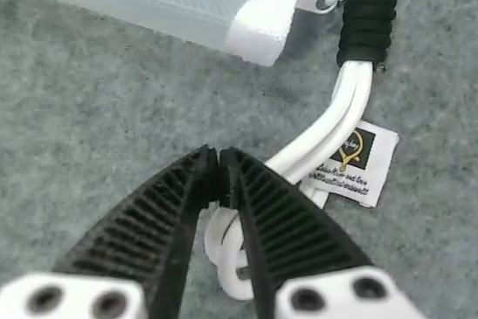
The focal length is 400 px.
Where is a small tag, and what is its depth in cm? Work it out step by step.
Location: (354, 172)
Edges: (339, 194), (366, 122)
Size in the image = √((366 − 339)² + (194 − 122)²) = 77 px
Actual size ≈ 2.8 cm
Depth = focal length × actual size / size in the image = 400 × 2.8 / 77 = 14.5 cm
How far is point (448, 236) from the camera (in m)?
0.15
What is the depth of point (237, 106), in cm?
14.2
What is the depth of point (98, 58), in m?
0.14
